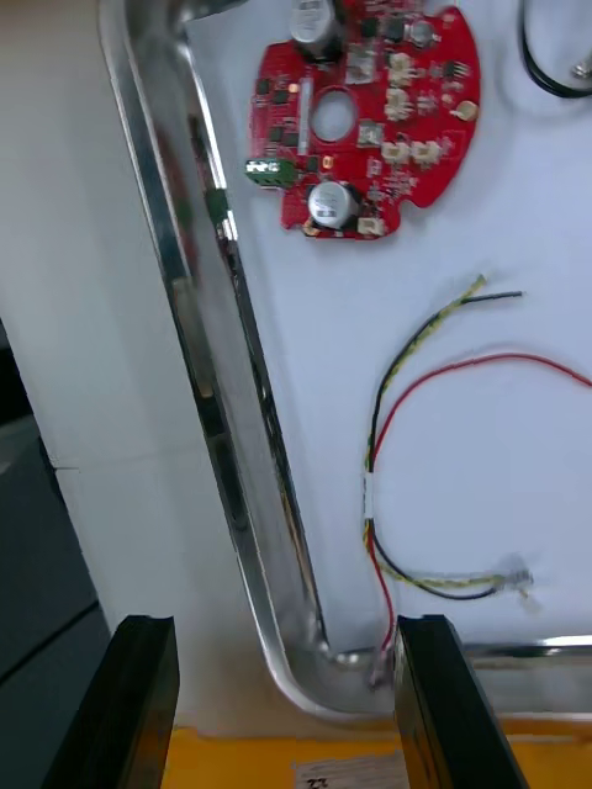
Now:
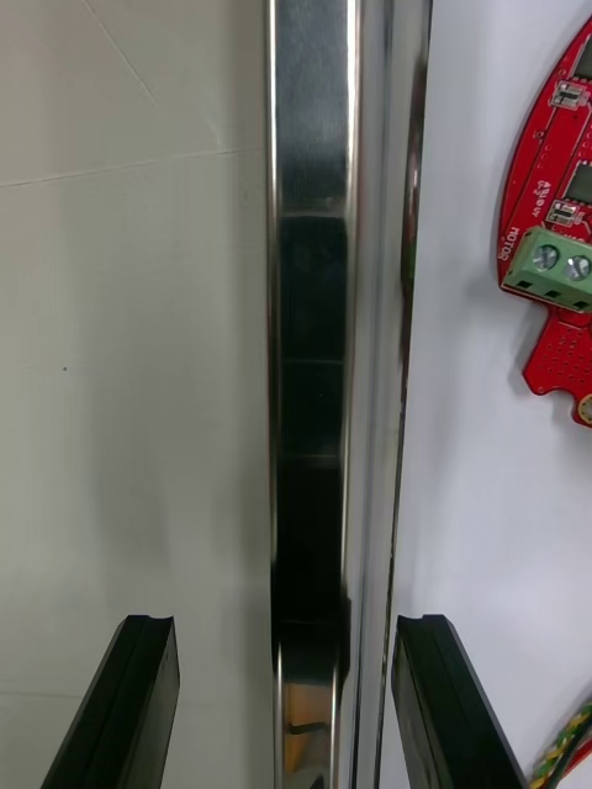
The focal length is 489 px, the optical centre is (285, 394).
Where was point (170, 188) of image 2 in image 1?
[127, 186]
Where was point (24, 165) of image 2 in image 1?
[72, 194]
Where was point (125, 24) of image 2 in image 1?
[98, 129]
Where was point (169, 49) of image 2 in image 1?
[115, 133]
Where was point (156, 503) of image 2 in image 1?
[151, 333]
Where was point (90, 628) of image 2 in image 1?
[136, 412]
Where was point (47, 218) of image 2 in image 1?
[84, 213]
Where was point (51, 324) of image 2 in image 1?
[93, 258]
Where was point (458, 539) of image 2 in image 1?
[283, 313]
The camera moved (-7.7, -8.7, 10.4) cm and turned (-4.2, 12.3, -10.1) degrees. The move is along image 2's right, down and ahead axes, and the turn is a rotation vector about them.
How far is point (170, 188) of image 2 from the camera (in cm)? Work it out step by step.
In image 1: (127, 186)
Lens distortion: small
Corrected for the turn = (127, 186) rotated by (4.2, -12.3, 10.1) degrees = (42, 82)
Parallax in x = 42 - 170 = -128 px
Pixels from centre = 42 - 285 = -243 px
Depth = (focal length * move right - pixels from centre * move ahead) / parallax = (489 * (-7.7) - (-243) * 10.4) / (-128) = (-3765.3 - (-2527.2)) / (-128) = -1238.1 / (-128) = 9.7 cm
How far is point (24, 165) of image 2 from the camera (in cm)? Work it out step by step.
In image 1: (72, 194)
Lens distortion: small
Corrected for the turn = (72, 194) rotated by (4.2, -12.3, 10.1) degrees = (-29, 72)
Parallax in y = 72 - 165 = -93 px
Pixels from centre = 72 - 394 = -322 px
Depth = (focal length * move down - pixels from centre * move ahead) / parallax = (489 * (-8.7) - (-322) * 10.4) / (-93) = (-4254.3 - (-3348.8)) / (-93) = -905.5 / (-93) = 9.7 cm
